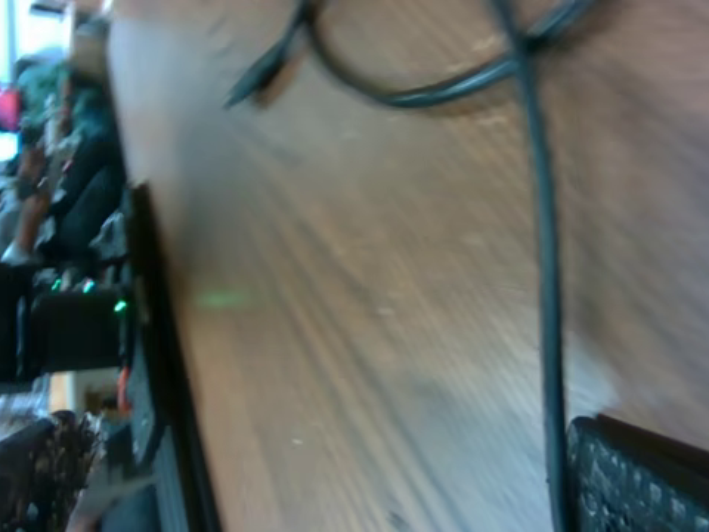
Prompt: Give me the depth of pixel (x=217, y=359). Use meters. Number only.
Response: 0.281

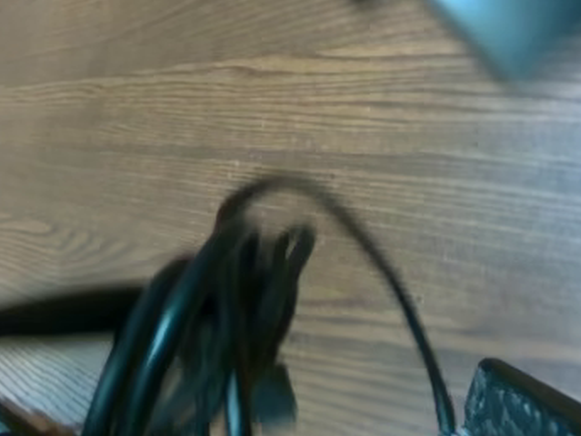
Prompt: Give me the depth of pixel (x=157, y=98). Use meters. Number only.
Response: 0.485

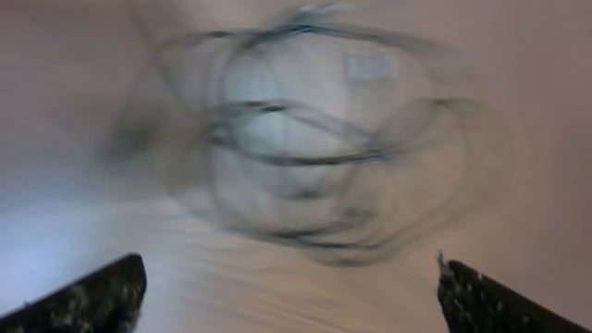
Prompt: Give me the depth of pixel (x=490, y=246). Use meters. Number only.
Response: 0.440

